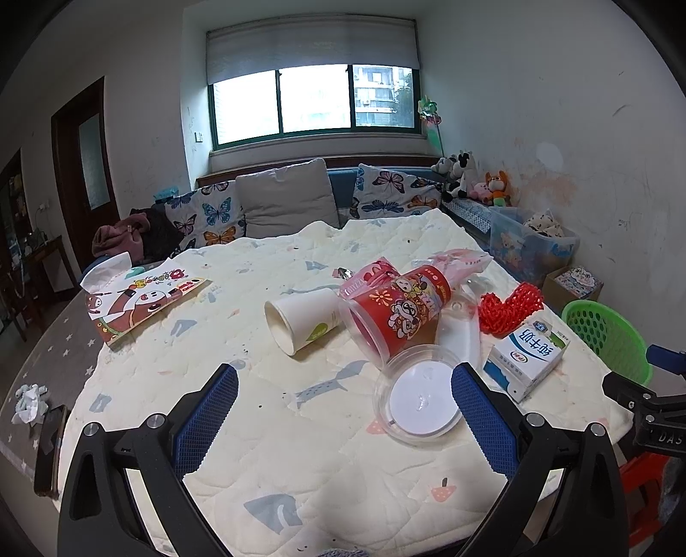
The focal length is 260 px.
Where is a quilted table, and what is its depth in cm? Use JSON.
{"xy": [265, 433], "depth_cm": 22.6}
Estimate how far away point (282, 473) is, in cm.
19.0
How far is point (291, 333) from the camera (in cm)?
28.8
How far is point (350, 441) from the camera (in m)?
0.217
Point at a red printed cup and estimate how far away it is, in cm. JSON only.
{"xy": [398, 309], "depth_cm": 26.1}
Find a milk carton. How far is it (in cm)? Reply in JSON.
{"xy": [525, 356], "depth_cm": 22.7}
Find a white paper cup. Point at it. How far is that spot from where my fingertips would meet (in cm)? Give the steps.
Where the fingertips would meet: at (341, 360), depth ≈ 13.1 cm
White paper cup: at (299, 326), depth ≈ 29.6 cm
Forward = object depth - fingertip depth = 29.6 - 13.1 = 16.5 cm
Right of the fingertips ≈ -4.7 cm
Down from the fingertips ≈ 0.4 cm
Straight-line distance = sqrt(forward^2 + right^2 + down^2) = sqrt(16.5^2 + (-4.7)^2 + 0.4^2) = 17.2 cm
